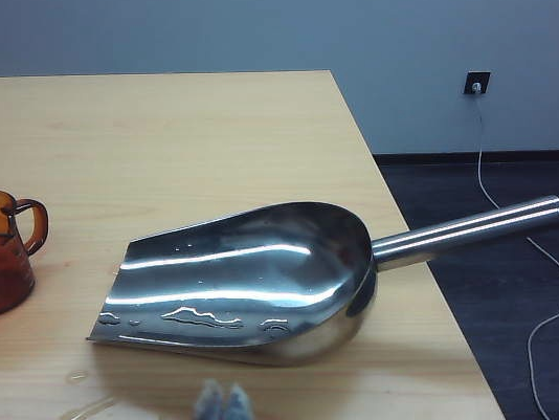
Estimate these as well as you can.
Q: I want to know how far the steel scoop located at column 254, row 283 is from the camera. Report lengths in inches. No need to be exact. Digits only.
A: 12
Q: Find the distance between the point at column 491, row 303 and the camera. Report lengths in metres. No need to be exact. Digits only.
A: 1.39
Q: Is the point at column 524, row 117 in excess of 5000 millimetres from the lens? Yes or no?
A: No.
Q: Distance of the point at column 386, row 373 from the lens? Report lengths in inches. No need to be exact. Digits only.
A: 10
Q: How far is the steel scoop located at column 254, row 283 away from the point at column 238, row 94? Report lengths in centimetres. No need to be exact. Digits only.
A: 39
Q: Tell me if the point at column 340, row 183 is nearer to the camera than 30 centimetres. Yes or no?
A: No.
